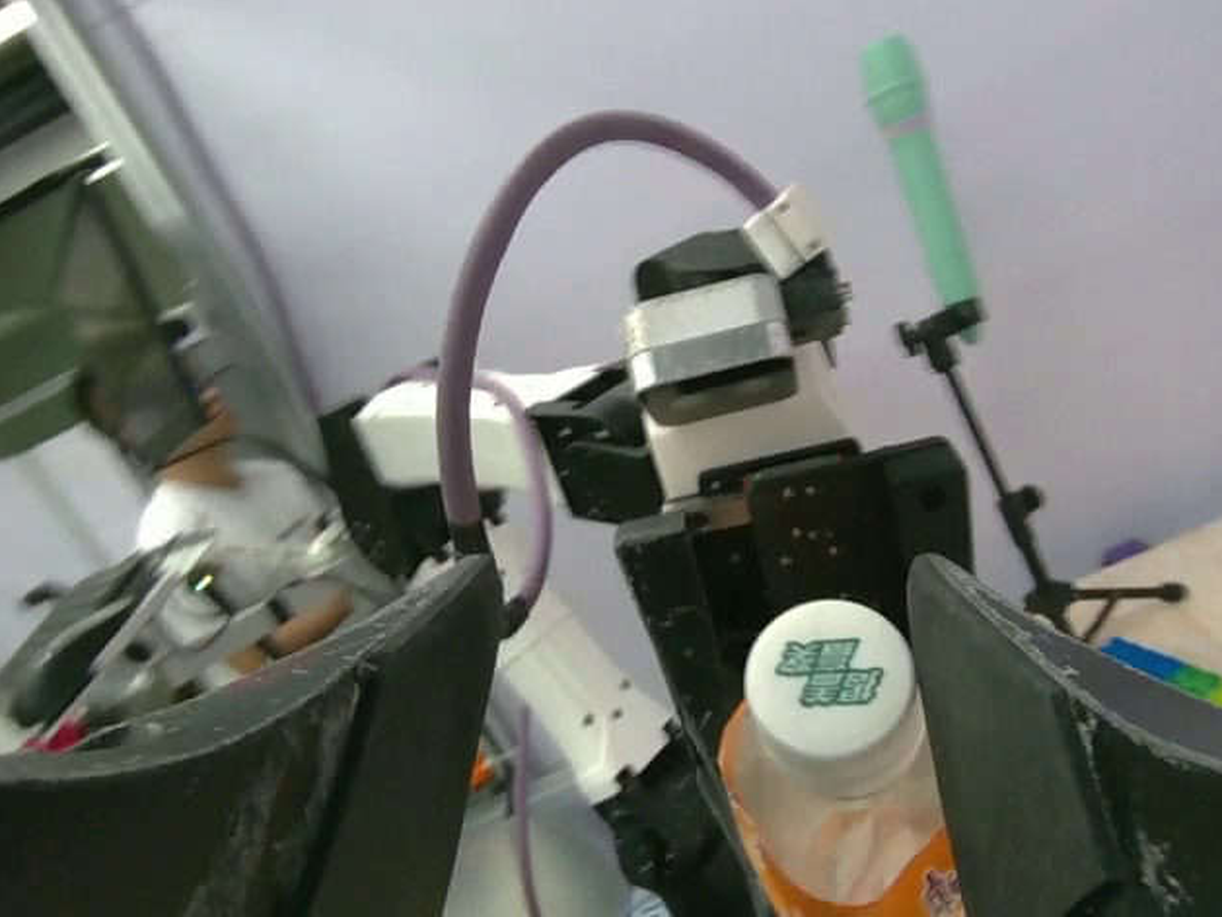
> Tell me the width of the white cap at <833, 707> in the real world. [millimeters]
roughly 28 mm
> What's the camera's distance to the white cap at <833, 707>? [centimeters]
roughly 14.1 cm
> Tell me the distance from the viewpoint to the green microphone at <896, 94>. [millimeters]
roughly 607 mm
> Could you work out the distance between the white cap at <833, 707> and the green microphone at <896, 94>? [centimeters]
roughly 56.6 cm
